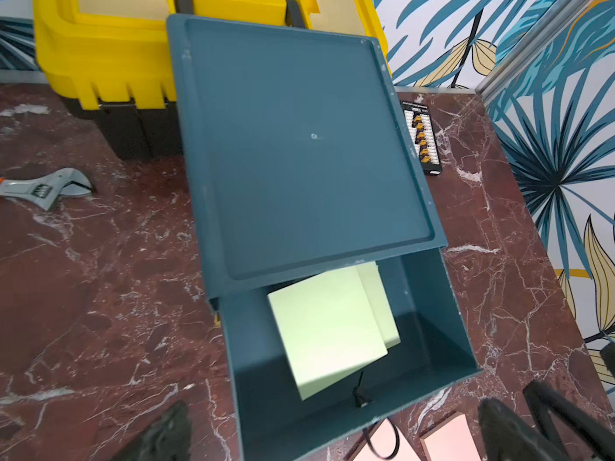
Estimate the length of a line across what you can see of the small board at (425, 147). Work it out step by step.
True size ≈ 14.8 cm
Opposite edges: (413, 103), (434, 175)
Apparent size = √((434 − 413)² + (175 − 103)²) = 75 px
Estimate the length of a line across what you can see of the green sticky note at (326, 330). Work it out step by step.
True size ≈ 7.7 cm
Opposite edges: (284, 346), (373, 314)
Apparent size = √((373 − 284)² + (346 − 314)²) = 95 px
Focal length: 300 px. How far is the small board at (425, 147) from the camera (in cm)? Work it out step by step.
Depth = focal length × true size / apparent size = 300 × 14.8 / 75 = 59.2 cm
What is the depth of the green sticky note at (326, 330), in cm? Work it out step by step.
Depth = focal length × true size / apparent size = 300 × 7.7 / 95 = 24.3 cm
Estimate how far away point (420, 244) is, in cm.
23.3
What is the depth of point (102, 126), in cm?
31.6
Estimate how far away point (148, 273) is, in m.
0.366
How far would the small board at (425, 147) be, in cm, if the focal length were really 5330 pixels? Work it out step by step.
Depth = focal length × true size / apparent size = 5330 × 14.8 / 75 = 1051.8 cm
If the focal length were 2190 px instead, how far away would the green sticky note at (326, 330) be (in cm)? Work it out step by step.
Depth = focal length × true size / apparent size = 2190 × 7.7 / 95 = 177.5 cm
